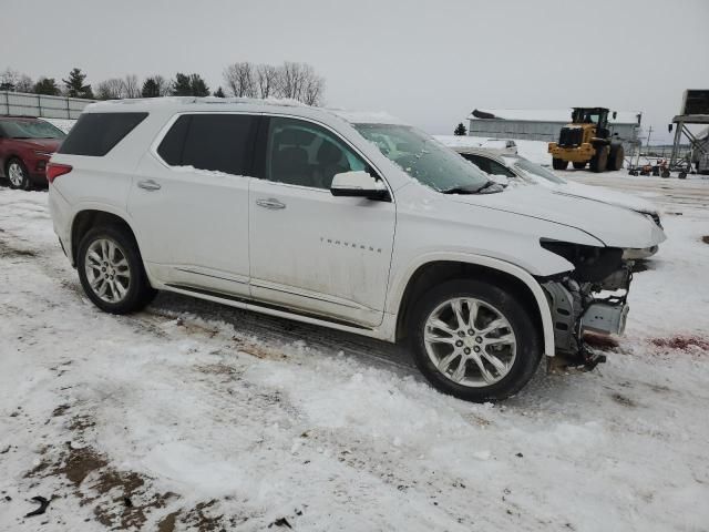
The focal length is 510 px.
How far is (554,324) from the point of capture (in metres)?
3.16

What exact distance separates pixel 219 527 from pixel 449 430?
140cm

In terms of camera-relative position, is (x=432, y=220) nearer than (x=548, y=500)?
No

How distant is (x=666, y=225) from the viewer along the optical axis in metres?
10.5

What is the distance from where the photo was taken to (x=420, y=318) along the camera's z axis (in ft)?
11.1

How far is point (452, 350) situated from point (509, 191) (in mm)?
1305

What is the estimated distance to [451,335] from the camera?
3.34 meters

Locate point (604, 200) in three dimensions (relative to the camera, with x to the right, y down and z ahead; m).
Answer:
(3.67, -0.97, 7.46)

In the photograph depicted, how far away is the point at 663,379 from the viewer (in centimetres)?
384

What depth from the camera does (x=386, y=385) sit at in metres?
3.48

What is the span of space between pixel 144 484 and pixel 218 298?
1858 mm

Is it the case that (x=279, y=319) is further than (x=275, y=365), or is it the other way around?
(x=279, y=319)

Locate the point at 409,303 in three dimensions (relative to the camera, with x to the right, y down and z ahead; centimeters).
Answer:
(38, 26, 352)

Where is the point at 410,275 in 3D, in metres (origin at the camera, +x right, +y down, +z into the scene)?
(0.37, 0.06, 3.32)

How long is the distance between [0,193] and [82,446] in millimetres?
11020

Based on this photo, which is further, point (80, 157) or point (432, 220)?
point (80, 157)

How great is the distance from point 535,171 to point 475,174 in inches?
180

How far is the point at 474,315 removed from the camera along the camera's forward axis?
3.23 meters

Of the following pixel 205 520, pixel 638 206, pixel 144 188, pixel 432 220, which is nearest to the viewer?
pixel 205 520

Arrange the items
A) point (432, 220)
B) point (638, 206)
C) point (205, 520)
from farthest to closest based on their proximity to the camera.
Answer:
point (638, 206)
point (432, 220)
point (205, 520)

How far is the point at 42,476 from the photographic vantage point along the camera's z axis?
98.3 inches

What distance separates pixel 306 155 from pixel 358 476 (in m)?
2.22

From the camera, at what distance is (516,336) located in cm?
313
